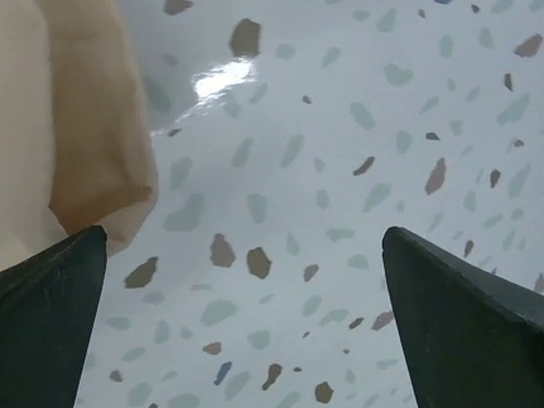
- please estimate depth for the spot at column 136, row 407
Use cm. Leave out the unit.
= 26.0
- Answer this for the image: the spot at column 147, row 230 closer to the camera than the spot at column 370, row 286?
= Yes
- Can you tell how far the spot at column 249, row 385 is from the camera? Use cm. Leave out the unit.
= 29.2
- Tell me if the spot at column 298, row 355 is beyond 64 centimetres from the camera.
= No
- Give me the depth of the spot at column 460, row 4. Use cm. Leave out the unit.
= 24.9
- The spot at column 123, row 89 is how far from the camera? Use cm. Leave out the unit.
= 18.8
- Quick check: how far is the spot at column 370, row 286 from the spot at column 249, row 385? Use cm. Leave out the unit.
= 9.2
